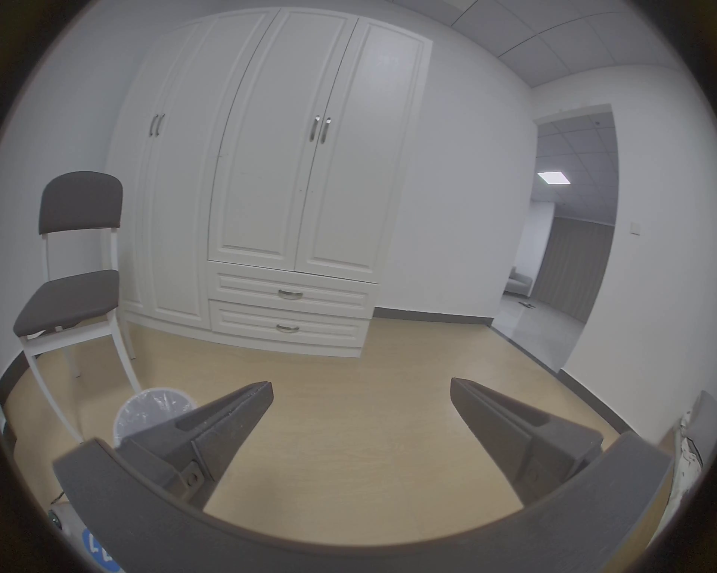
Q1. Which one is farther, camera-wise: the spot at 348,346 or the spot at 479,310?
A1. The spot at 479,310.

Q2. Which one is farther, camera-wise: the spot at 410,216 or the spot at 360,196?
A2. The spot at 410,216.

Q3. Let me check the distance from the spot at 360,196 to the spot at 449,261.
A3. About 1.14 m.

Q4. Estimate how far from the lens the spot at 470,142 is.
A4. About 1.25 m.

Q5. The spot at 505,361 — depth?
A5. About 1.25 m.

